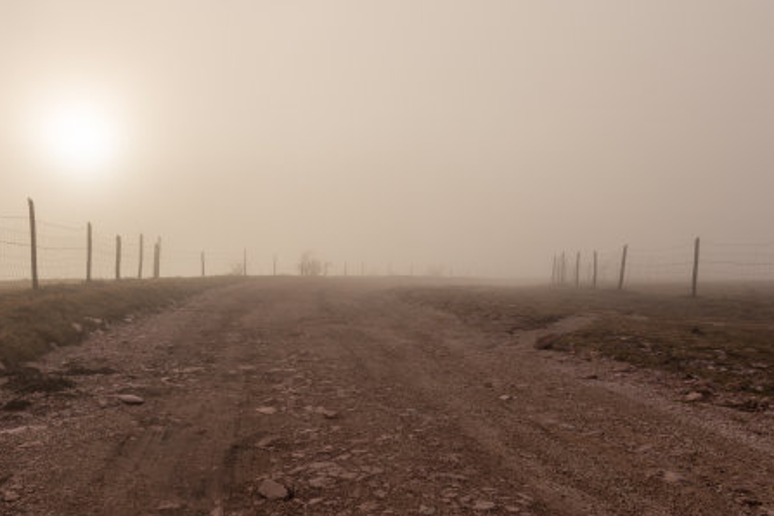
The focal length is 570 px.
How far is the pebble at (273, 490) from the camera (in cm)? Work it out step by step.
Edges: (256, 488), (290, 493)
Physical span ≈ 32.8 cm
Span in the image = √((290 − 256)² + (493 − 488)²) = 34 px
Depth = focal length × physical span ÷ span in the image = 570 × 32.8 ÷ 34 = 549.9 cm
